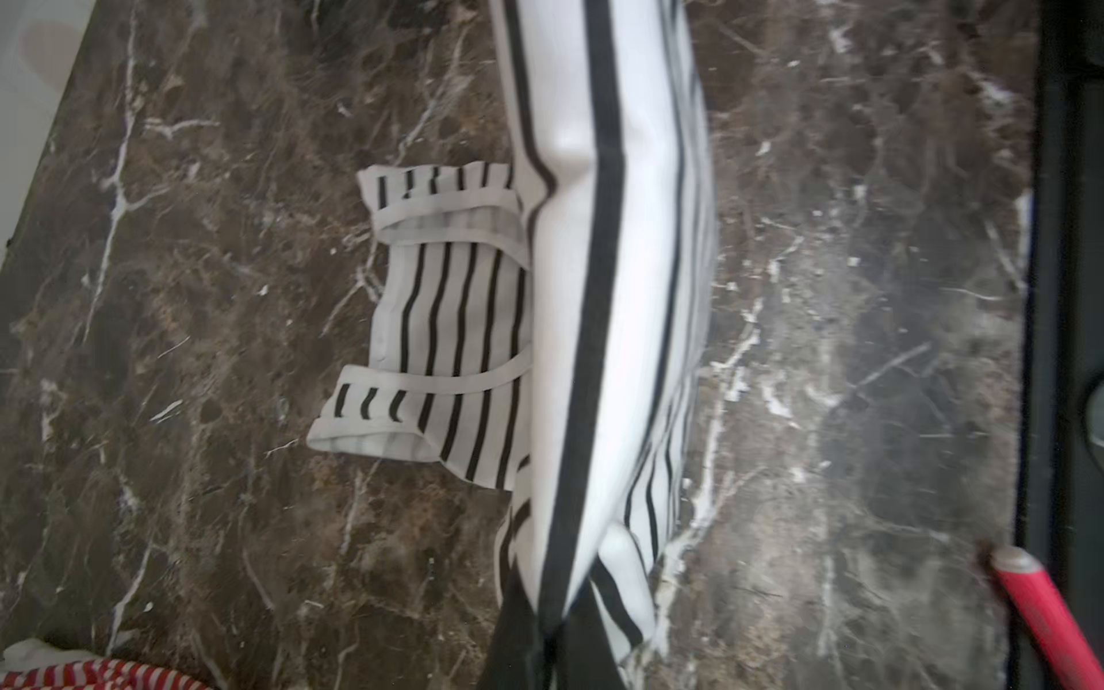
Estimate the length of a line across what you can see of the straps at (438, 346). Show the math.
Physical span ≈ 18.7 cm
Edge pixels: (417, 461), (474, 162)
Span in the image = √((474 - 417)² + (461 - 162)²) = 304 px
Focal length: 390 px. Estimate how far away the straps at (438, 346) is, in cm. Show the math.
Distance from the camera = focal length · physical span / span in the image = 390 · 18.7 / 304 = 24.0 cm
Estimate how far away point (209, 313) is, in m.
0.278
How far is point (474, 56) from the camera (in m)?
0.278
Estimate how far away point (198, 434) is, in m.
0.266
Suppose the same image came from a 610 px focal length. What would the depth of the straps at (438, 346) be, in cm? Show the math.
Distance from the camera = focal length · physical span / span in the image = 610 · 18.7 / 304 = 37.5 cm
